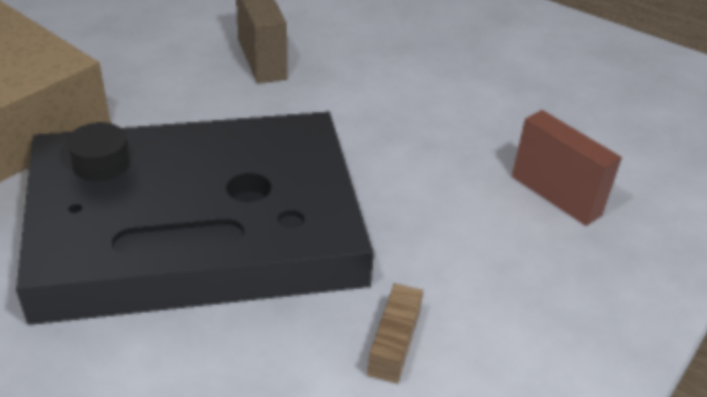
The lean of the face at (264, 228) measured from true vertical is 90°.
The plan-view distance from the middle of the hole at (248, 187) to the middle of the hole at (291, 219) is 4.0cm.
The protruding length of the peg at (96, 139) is 1.9cm.
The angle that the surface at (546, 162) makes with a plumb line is 0°.
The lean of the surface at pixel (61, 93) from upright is 1°.
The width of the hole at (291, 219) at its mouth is 1.7cm.
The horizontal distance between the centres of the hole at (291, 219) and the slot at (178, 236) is 6.8cm.
